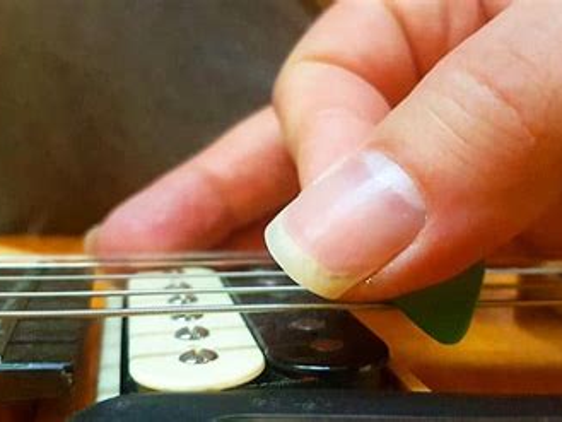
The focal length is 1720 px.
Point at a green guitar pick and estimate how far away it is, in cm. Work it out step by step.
Pixel: (444, 304)
Edges: (415, 323), (484, 275)
Size in the image = √((484 - 415)² + (323 - 275)²) = 84 px
True size ≈ 1.1 cm
Distance from the camera = focal length · true size / size in the image = 1720 · 1.1 / 84 = 22.5 cm
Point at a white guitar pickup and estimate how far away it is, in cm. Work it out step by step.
Pixel: (190, 339)
Edges: (128, 304), (258, 375)
Size in the image = √((258 - 128)² + (375 - 304)²) = 148 px
True size ≈ 1.9 cm
Distance from the camera = focal length · true size / size in the image = 1720 · 1.9 / 148 = 22.1 cm
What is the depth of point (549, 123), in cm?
21.8
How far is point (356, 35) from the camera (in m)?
0.305
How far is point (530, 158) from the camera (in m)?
0.219
